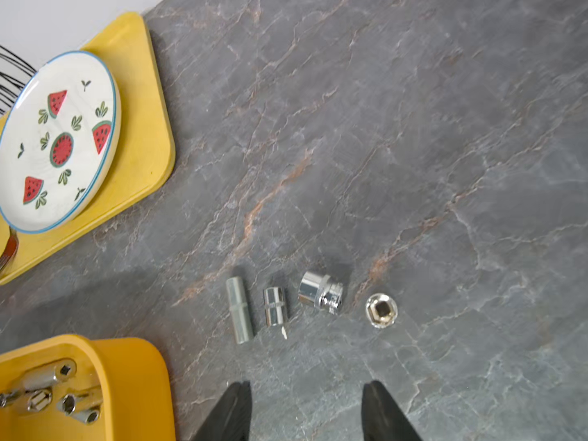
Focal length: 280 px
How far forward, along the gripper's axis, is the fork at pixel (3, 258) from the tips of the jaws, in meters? Approx. 0.227 m.
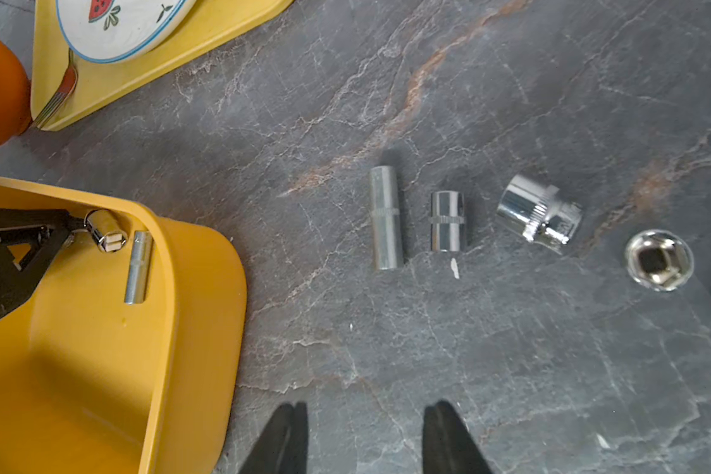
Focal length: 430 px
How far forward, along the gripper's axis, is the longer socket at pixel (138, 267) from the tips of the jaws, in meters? Approx. 0.170 m.
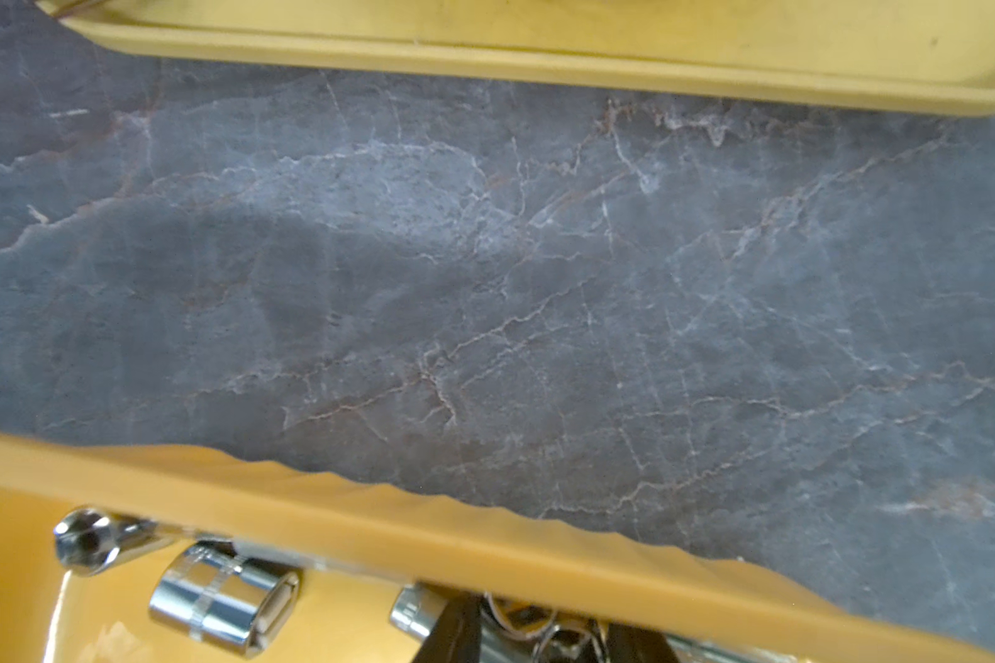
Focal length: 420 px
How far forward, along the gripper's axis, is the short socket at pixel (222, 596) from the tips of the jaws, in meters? Approx. 0.006 m.
